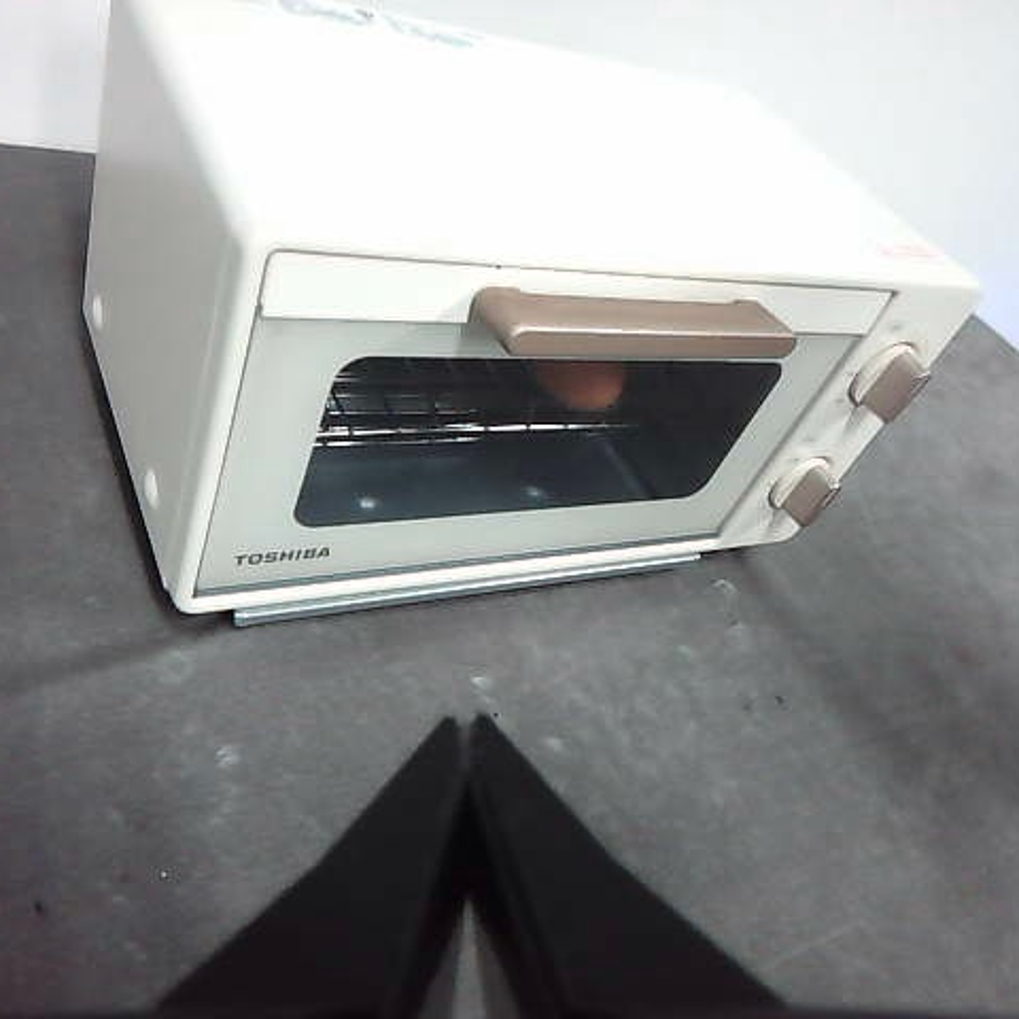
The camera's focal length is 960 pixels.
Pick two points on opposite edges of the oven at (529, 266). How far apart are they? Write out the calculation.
True span ≈ 26.9 cm
Edge pixels: (529, 45), (529, 584)
Span in pixels = 584 − 45 = 539 px
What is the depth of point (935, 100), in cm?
95.8
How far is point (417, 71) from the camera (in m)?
0.415
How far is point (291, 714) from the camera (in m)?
0.408
